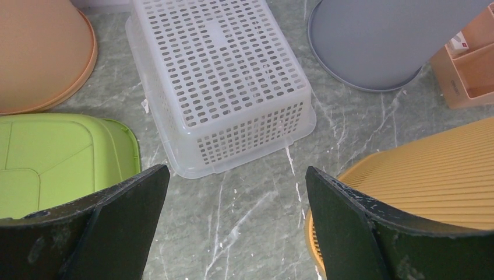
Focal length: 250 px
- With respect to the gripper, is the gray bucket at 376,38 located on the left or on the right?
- Right
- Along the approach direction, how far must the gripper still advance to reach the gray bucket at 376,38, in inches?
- 11.3 in
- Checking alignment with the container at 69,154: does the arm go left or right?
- Left
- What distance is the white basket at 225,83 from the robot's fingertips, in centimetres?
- 22.1 cm
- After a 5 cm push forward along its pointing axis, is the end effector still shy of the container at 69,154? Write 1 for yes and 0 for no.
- 1
